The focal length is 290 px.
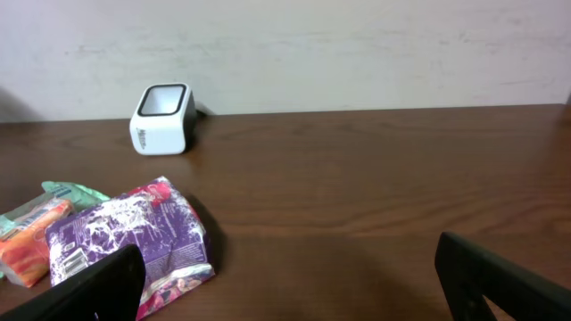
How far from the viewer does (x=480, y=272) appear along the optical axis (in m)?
0.074

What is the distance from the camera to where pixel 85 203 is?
12.90 inches

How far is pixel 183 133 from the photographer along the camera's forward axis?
1.477 ft

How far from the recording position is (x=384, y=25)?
1.611ft

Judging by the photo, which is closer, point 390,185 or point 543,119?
point 390,185

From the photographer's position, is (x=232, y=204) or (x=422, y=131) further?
(x=422, y=131)

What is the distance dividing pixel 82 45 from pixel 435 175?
25.01 inches

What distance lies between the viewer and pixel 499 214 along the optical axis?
12.42 inches

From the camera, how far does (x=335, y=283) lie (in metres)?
0.259

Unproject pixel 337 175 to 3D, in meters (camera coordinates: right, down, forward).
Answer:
(0.075, 0.022, 0.395)

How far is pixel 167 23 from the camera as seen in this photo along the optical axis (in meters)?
0.504

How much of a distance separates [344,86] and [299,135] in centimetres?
14.0

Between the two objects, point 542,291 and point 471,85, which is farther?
point 471,85

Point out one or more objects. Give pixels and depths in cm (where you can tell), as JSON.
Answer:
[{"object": "purple packet", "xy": [129, 241]}, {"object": "white barcode scanner", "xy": [161, 118], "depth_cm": 44.6}]

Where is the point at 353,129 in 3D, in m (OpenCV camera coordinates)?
(0.124, -0.052, 0.507)

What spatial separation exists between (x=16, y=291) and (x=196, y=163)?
0.789 feet

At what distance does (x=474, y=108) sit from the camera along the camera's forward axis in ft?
1.829

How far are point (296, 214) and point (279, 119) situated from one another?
0.865ft
